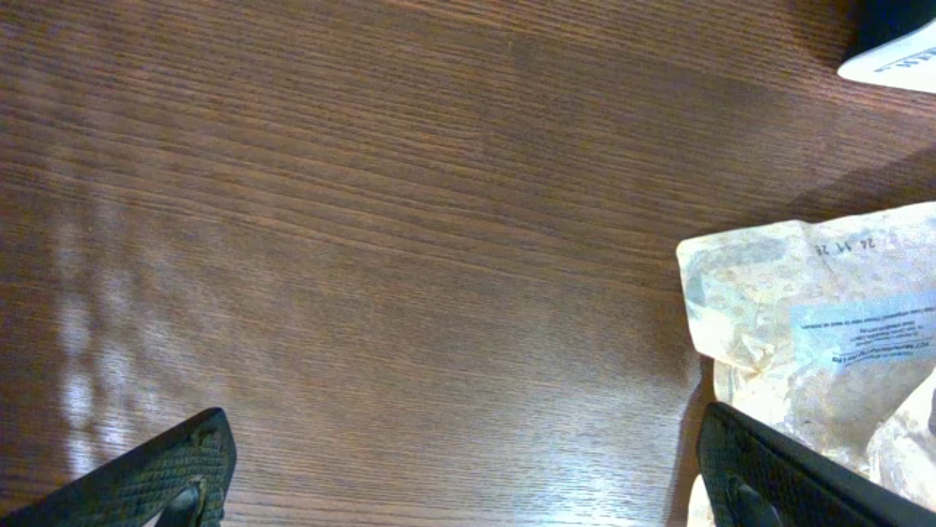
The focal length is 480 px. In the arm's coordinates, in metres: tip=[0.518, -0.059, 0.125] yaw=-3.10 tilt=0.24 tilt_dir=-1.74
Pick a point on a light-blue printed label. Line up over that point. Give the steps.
Light-blue printed label: pixel (882, 328)
Spot straight below the gripper: (452, 272)
Offset right in the picture ≈ 0.222 m
Offset up in the picture ≈ -0.029 m
Picture right, in the arm's axes = (cos(yaw), sin(yaw)) = (cos(-3.10), sin(-3.10)) = (-0.999, -0.042)
Picture up, in the arm's axes = (-sin(yaw), cos(yaw)) = (0.042, -0.999)
Move = offset right × picture right + offset up × picture up = 0.222 × (-0.999, -0.042) + (-0.029) × (0.042, -0.999) = (-0.223, 0.020) m
Goal = tip + move = (0.518, -0.059) + (-0.223, 0.020) = (0.295, -0.039) m
Length of the move = √((-0.223)² + 0.020²) = 0.224 m
Lined up before the move (within 0.02 m)? 0.224 ≥ 0.02, so no
